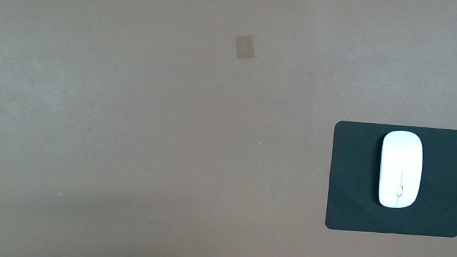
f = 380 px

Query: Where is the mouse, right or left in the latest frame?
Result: right
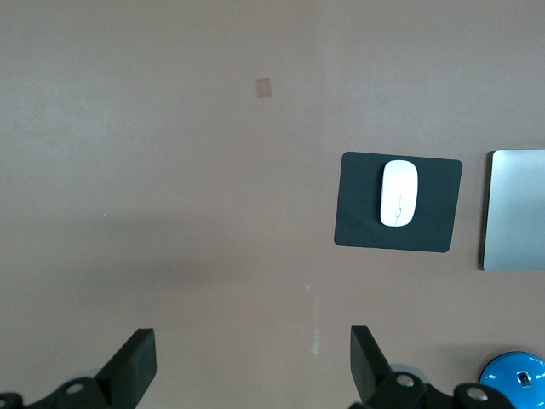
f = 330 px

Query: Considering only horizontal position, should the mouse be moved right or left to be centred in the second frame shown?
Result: left
